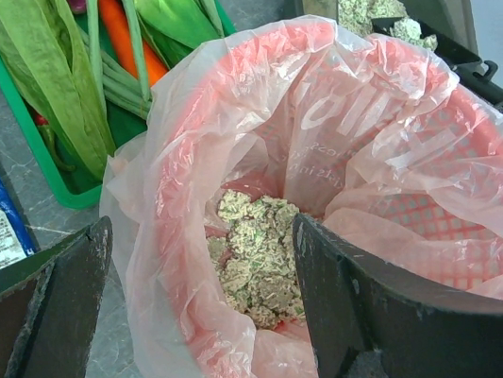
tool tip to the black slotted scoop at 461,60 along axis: 29 centimetres
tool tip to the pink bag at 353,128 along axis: 14 centimetres
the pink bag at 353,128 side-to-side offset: right by 12 centimetres
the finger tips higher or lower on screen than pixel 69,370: higher
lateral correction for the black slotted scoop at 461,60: right
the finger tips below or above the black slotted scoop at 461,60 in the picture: below
